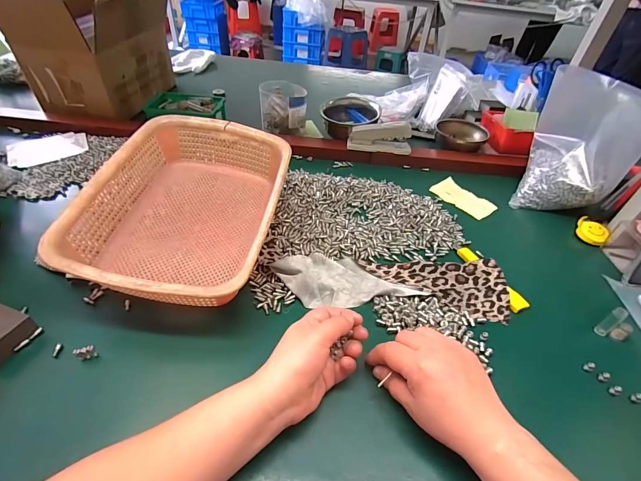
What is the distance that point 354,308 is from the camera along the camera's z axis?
0.404 m

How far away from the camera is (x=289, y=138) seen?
28.22 inches

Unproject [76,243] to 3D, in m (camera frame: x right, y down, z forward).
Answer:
(-0.270, 0.003, 0.369)

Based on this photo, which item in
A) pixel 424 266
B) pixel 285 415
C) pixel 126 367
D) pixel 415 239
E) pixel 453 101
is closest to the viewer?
pixel 285 415

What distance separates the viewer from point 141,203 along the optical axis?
1.549 feet

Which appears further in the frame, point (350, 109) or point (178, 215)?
point (350, 109)

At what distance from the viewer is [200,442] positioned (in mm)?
231

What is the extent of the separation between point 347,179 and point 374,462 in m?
0.432

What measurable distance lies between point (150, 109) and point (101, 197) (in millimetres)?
373

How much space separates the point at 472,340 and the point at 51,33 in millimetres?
820

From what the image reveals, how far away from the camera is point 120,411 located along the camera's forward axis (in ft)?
1.120

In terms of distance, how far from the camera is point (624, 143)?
471mm

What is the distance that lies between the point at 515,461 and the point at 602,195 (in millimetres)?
474

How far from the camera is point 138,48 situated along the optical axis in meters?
0.717

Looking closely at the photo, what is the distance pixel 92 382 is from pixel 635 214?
731 millimetres

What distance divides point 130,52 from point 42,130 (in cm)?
23.4

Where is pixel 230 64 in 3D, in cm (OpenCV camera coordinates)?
(-28.6, -56.3, 107.6)

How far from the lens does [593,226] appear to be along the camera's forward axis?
0.519m

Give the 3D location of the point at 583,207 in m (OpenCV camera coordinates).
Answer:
(0.435, -0.054, 0.545)

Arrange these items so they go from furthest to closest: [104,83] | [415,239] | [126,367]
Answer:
[104,83] > [415,239] > [126,367]

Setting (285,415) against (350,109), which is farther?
(350,109)

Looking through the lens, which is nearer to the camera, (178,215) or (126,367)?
(126,367)

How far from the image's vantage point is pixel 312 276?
1.399 ft
